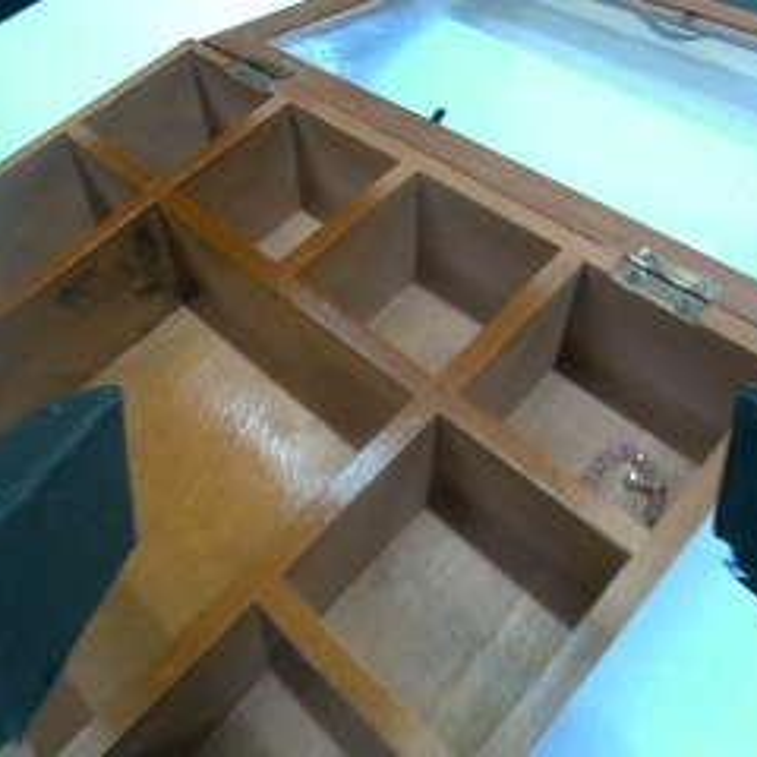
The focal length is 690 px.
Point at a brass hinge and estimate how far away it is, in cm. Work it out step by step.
Pixel: (679, 291)
Endpoints: (623, 259), (707, 304)
Size in pixels = sqrt((707 - 623)**2 + (304 - 259)**2) = 95 px
True size ~ 2.5 cm
Depth = focal length * true size / size in pixels = 690 * 2.5 / 95 = 18.2 cm
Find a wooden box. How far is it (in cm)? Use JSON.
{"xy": [402, 509], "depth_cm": 19.5}
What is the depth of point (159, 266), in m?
0.25
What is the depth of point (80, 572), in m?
0.08
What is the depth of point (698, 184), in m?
0.27
